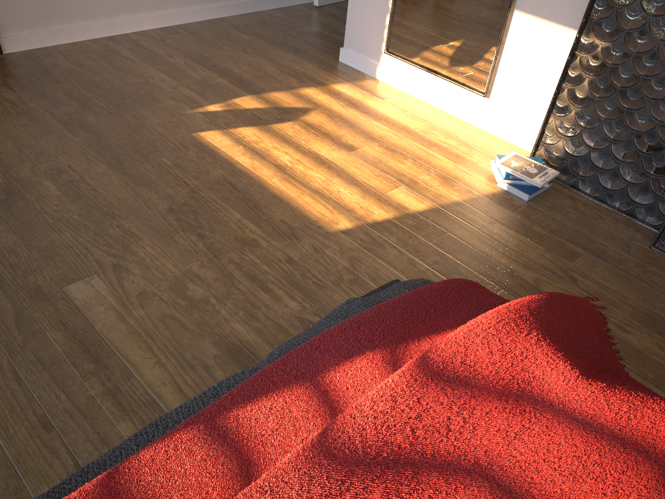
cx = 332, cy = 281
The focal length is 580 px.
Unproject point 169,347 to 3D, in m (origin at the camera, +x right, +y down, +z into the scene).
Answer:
(-0.46, 0.19, 1.64)

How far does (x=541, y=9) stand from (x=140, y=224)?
191 cm

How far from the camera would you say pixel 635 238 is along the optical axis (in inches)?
90.3

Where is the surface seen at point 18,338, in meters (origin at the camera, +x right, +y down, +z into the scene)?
(-0.88, 0.16, 1.61)

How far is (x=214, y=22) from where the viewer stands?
377 centimetres

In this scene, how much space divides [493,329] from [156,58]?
2.92 metres

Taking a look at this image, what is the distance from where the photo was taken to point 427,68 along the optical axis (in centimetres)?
301

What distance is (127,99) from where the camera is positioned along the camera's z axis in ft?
9.19

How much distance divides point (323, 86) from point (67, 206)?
62.8 inches

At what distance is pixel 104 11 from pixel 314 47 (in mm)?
1238

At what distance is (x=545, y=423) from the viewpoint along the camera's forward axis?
2.75 feet

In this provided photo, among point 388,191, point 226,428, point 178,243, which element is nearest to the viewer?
point 226,428

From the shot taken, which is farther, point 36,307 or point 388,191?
point 388,191

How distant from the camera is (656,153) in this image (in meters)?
2.25

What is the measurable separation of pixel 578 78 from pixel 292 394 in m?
2.07

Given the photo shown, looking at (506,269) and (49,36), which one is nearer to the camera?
(506,269)

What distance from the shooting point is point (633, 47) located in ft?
7.14

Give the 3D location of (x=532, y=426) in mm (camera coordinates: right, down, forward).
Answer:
(288, 210, 831)

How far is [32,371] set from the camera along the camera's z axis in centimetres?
153

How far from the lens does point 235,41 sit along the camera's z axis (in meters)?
3.54

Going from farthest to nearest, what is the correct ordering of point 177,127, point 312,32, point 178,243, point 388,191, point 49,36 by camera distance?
point 312,32 > point 49,36 > point 177,127 > point 388,191 > point 178,243

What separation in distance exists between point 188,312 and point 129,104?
1476 mm

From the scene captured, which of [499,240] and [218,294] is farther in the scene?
[499,240]
